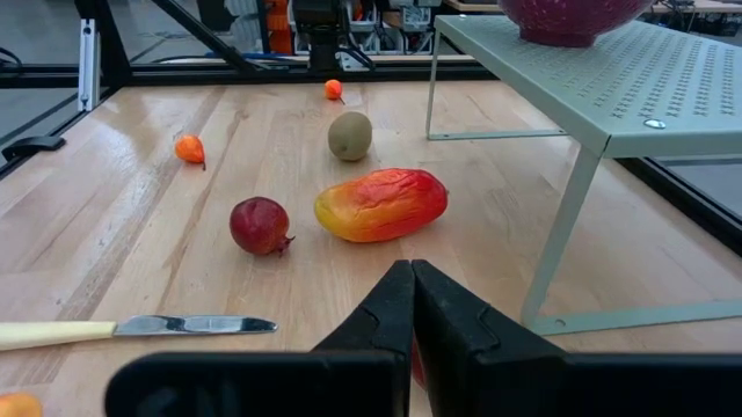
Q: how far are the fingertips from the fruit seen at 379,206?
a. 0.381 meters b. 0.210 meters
b
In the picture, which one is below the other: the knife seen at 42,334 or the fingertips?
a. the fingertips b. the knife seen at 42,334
b
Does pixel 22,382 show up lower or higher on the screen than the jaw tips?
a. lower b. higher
a
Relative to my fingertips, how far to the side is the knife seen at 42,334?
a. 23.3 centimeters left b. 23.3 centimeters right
a
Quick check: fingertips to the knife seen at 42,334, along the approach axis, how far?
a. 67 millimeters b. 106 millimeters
b
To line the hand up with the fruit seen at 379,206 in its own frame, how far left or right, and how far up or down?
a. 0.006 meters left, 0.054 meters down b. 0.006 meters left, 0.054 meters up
a
